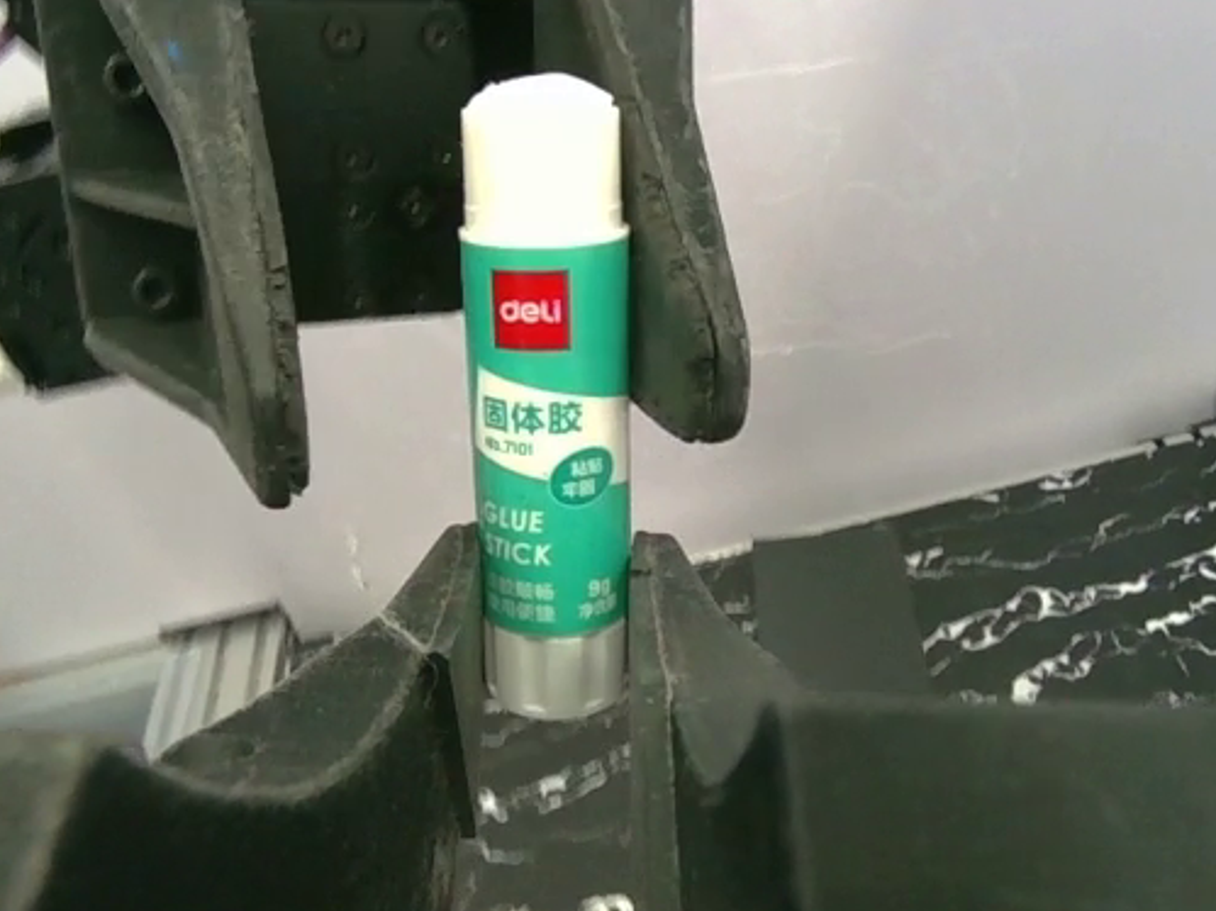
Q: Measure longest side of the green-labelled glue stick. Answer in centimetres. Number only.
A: 7.7
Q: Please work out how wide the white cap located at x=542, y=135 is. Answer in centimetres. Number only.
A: 1.7
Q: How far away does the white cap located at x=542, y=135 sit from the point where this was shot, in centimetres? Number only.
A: 11.3
